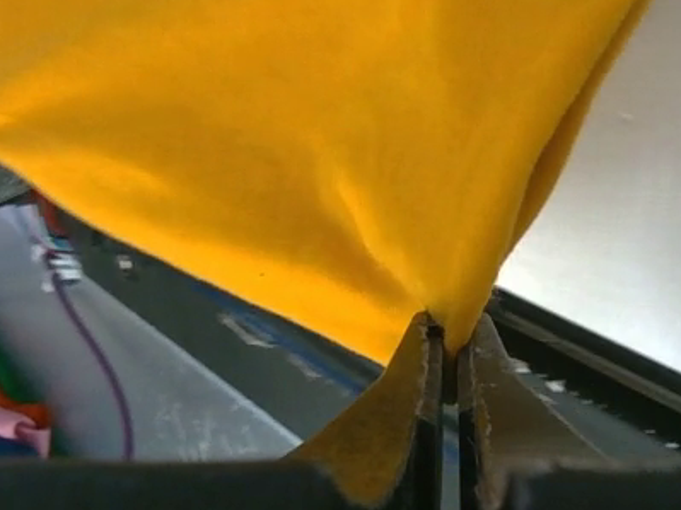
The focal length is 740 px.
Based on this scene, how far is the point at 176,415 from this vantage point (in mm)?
515

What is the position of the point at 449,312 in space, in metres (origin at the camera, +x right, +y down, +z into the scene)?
(0.019, 0.010, 0.128)

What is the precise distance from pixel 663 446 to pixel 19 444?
71.6cm

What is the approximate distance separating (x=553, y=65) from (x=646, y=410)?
114mm

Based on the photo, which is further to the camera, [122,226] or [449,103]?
[122,226]

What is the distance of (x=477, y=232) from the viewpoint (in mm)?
129

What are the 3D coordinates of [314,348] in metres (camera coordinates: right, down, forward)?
(-0.010, 0.041, 0.334)

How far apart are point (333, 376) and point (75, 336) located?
0.34 metres

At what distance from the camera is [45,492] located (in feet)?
0.12

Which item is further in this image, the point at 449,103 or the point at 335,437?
the point at 449,103

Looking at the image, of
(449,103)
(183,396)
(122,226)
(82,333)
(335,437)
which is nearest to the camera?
(335,437)

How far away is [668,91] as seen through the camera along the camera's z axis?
160 millimetres

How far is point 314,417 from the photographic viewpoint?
1.189 feet

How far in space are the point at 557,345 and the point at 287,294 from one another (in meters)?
0.10

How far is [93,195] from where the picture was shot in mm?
214

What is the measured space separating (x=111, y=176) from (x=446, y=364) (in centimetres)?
13.1

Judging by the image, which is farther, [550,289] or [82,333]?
[82,333]

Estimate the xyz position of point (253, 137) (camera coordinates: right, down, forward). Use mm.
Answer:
(-21, -30, 193)

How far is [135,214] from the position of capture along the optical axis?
204mm

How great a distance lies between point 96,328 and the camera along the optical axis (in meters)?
0.56

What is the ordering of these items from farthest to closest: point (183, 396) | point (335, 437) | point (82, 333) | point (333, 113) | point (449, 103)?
1. point (82, 333)
2. point (183, 396)
3. point (333, 113)
4. point (449, 103)
5. point (335, 437)

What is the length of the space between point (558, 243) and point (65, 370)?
559 millimetres

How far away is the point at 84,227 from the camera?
0.48 metres
